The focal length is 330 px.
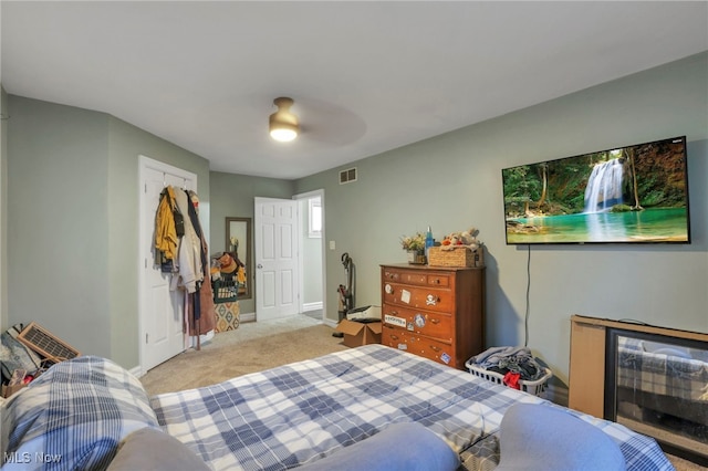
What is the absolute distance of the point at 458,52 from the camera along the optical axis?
2.01m

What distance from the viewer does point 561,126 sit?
2.64 meters

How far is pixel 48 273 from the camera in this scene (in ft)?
8.59

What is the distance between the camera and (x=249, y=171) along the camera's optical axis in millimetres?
5344

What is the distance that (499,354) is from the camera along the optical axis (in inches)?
108

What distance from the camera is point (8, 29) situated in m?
1.73

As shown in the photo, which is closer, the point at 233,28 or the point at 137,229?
the point at 233,28

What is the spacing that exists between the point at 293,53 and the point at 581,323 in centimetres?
267

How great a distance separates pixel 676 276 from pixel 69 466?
306cm

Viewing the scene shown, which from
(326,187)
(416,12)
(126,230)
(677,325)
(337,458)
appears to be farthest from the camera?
(326,187)

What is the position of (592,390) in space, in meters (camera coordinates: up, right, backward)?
(-1.07, 1.64, -2.29)

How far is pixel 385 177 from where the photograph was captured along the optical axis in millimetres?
4203

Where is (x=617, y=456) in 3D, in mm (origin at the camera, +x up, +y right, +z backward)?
(-598, 715, -903)

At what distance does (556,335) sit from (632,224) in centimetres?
100

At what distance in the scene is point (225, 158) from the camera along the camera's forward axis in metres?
4.48

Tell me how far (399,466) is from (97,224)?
123 inches

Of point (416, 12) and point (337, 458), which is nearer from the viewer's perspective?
point (337, 458)

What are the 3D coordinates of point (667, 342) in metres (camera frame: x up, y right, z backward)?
(-0.66, 1.94, -2.06)

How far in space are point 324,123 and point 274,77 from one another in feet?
2.97

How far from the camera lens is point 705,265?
2021 mm

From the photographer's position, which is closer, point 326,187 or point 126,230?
point 126,230

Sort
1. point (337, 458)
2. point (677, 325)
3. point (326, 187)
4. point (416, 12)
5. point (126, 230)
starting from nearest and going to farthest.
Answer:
point (337, 458)
point (416, 12)
point (677, 325)
point (126, 230)
point (326, 187)

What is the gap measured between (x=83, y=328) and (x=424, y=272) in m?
2.94
